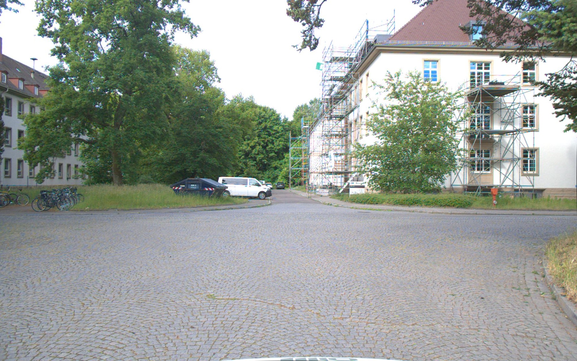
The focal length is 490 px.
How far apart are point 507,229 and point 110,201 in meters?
20.6

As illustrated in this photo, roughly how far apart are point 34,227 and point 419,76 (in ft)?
91.5

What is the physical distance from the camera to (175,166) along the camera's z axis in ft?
204

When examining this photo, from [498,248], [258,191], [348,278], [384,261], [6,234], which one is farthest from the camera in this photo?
[258,191]

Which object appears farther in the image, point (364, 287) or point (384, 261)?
point (384, 261)

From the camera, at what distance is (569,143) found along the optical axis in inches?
1602

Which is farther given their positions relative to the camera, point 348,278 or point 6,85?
point 6,85

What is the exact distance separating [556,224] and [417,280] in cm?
1306

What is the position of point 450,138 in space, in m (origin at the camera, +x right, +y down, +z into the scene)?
(10.56, -2.51, 32.68)

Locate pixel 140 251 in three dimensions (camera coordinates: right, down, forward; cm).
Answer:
(-333, 153, 1057)

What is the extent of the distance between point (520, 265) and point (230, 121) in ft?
217

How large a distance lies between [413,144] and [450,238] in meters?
21.8

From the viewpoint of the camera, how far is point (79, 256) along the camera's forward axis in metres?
9.84

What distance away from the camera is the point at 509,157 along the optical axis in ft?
132

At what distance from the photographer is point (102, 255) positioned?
999 centimetres

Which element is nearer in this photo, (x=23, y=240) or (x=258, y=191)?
(x=23, y=240)

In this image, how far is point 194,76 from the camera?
6644 cm

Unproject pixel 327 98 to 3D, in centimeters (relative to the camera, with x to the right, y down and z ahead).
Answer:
(385, -856, 5520)

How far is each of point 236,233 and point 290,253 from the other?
4132 mm

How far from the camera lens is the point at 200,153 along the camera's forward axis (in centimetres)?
5839

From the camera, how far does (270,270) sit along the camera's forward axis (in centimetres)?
823

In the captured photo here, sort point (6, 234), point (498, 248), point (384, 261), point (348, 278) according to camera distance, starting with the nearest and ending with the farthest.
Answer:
point (348, 278), point (384, 261), point (498, 248), point (6, 234)

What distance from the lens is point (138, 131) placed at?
4568 cm
